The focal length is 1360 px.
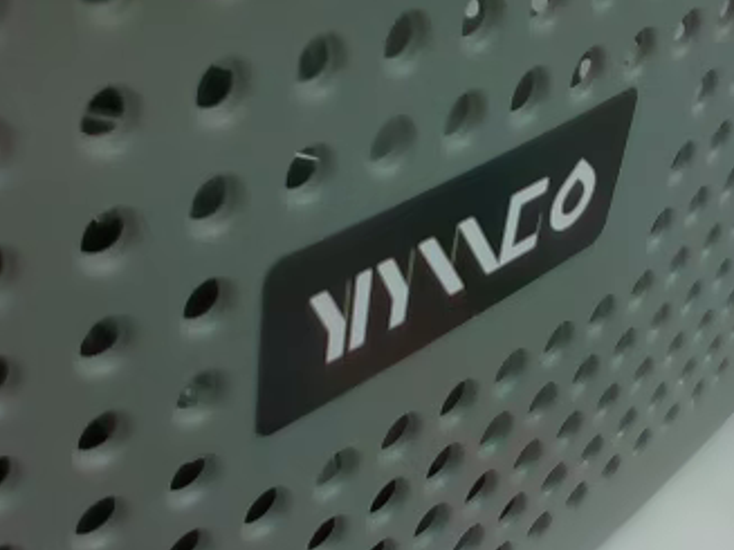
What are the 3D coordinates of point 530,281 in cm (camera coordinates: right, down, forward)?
(1.9, 0.1, 16.2)

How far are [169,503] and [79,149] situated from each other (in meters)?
0.043

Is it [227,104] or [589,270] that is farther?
[589,270]

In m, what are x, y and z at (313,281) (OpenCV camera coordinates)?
(-0.005, 0.001, 0.129)

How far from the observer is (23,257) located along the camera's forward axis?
0.103 metres

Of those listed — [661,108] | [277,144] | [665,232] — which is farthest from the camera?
[665,232]

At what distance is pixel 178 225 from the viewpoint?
0.112 m

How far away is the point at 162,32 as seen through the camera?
101 millimetres

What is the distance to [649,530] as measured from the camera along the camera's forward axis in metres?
0.266

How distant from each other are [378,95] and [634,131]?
0.051 metres

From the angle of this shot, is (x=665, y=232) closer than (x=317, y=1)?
No

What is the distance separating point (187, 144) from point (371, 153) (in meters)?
0.022

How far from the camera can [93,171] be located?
4.07 inches

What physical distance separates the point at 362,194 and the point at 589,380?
0.250ft

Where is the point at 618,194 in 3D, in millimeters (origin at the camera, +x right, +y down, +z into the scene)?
(31, -10, 168)

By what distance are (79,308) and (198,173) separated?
0.047 ft

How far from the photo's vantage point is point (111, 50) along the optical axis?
9.8 centimetres

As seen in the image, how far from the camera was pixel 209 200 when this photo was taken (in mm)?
115

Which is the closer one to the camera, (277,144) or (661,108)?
(277,144)

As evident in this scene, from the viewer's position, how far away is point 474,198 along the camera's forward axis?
0.142 m

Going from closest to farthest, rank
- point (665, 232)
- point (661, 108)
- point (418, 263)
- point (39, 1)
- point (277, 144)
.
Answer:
point (39, 1) < point (277, 144) < point (418, 263) < point (661, 108) < point (665, 232)

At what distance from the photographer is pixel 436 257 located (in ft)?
0.466
